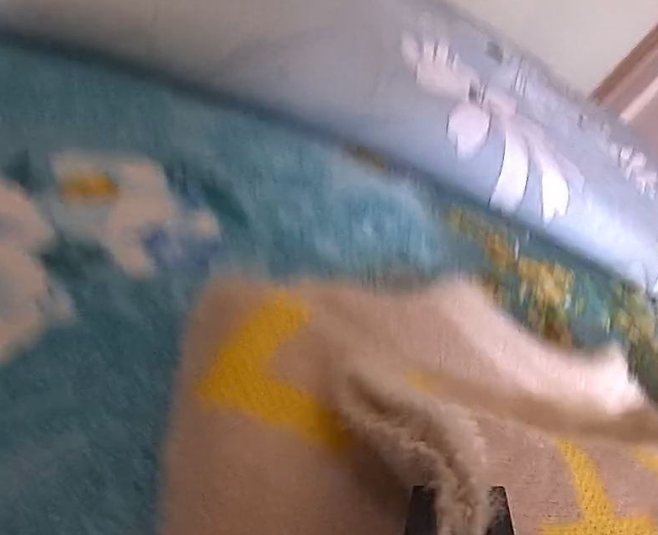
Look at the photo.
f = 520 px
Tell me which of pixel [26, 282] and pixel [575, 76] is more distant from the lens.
pixel [575, 76]
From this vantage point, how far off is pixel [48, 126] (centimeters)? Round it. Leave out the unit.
25
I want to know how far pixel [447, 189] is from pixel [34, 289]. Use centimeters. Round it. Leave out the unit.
31
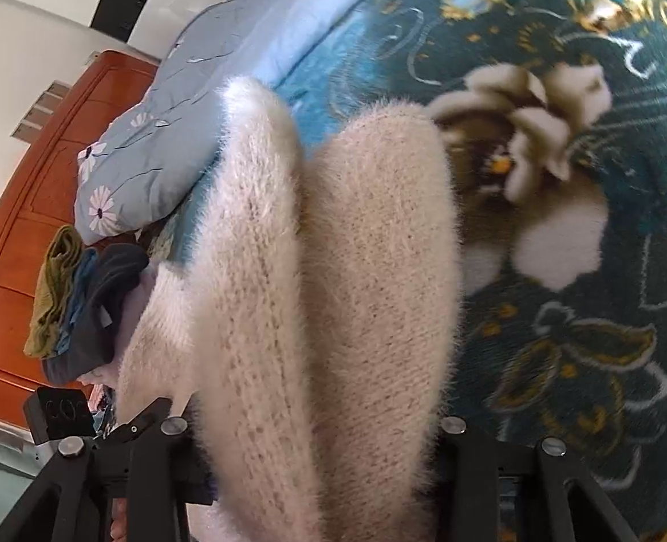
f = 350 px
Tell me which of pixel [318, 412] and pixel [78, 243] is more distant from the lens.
pixel [78, 243]
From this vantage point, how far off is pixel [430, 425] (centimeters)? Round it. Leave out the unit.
8
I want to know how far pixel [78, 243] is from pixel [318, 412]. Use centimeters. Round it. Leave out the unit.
57
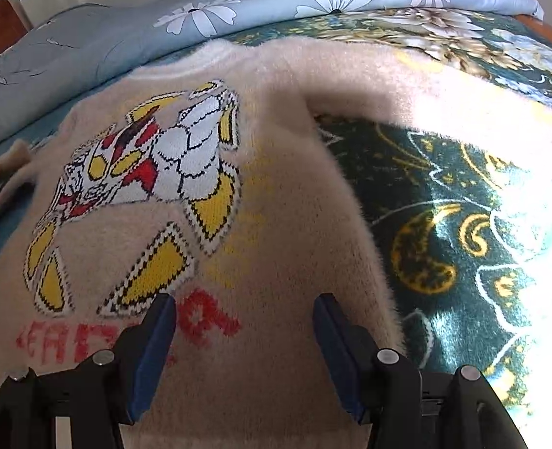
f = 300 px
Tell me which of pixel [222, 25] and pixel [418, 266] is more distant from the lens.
pixel [222, 25]
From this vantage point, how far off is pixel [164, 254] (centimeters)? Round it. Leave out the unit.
15
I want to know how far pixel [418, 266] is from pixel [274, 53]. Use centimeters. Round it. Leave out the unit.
20
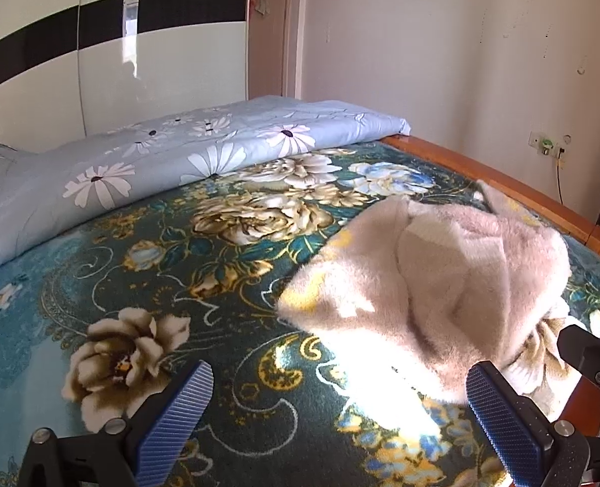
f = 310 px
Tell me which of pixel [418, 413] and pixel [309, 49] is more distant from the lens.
pixel [309, 49]
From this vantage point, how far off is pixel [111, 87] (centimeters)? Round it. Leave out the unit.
132
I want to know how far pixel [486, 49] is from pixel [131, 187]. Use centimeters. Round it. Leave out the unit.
188
